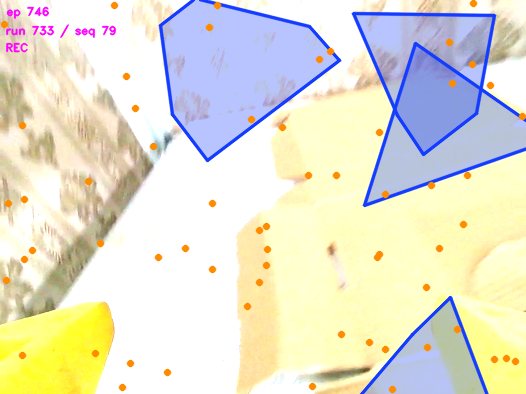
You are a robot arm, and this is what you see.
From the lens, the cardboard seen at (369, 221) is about 9.7 in away.
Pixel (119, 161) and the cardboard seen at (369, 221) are 15.4 in apart.
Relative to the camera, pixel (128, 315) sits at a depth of 10.2 in.
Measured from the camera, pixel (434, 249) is 8.4 in away.
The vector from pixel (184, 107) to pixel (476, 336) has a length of 20.6 in.
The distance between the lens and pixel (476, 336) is 2.9 in.
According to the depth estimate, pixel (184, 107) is 20.9 in from the camera.
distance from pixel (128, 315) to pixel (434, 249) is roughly 9.4 in
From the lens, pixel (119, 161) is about 19.0 in away.
